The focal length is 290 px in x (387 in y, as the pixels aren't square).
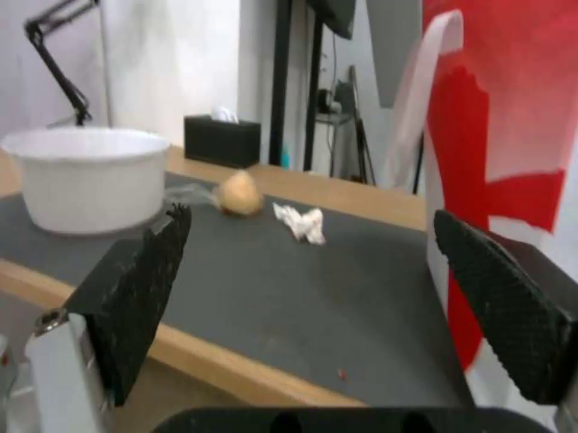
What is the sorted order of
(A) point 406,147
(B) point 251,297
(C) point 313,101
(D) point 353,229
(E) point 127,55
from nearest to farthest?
(A) point 406,147
(B) point 251,297
(D) point 353,229
(E) point 127,55
(C) point 313,101

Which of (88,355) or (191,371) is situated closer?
(88,355)

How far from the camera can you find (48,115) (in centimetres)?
111.3

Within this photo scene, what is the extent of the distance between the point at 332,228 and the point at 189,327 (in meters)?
0.312

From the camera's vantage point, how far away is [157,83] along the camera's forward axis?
1000mm

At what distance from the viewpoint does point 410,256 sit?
1.593 feet

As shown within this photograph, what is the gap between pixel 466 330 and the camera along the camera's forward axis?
0.847 feet

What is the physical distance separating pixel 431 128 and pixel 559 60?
103 mm

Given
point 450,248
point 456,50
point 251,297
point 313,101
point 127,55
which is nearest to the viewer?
point 450,248

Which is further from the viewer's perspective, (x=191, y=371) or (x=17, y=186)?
(x=17, y=186)

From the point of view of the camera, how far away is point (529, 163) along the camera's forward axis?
0.656ft

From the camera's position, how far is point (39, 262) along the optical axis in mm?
368

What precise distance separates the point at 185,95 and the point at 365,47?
7.564 feet

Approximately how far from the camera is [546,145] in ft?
0.633

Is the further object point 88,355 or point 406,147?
point 406,147

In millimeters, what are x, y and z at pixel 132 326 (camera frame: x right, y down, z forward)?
(-44, 23, 81)

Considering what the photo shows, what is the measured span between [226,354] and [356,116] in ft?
8.851

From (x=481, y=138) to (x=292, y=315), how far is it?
0.226 metres

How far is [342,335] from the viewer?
12.51 inches

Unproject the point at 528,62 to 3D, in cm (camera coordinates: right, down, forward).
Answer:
(16.4, -7.9, 20.1)

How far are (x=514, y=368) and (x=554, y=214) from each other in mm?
158

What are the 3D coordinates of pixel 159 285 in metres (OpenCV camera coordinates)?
(-0.044, 0.017, 0.097)

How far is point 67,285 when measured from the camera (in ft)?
1.115
